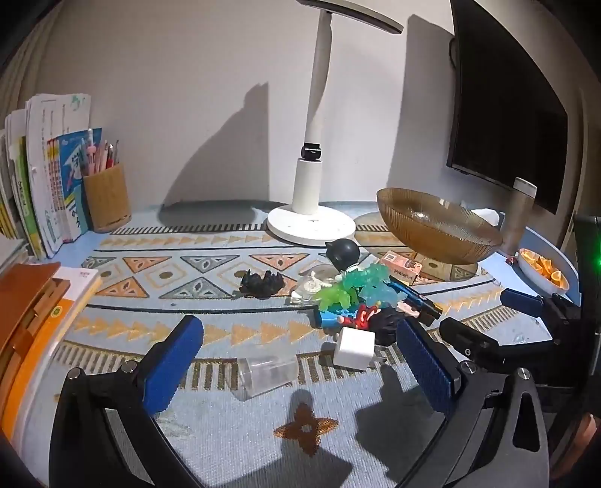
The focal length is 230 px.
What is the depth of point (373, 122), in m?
0.427
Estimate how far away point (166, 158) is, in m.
0.393
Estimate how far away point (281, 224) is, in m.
0.375
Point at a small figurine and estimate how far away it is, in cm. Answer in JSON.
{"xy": [253, 285], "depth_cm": 23.6}
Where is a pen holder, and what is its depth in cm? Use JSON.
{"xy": [105, 187], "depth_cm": 30.2}
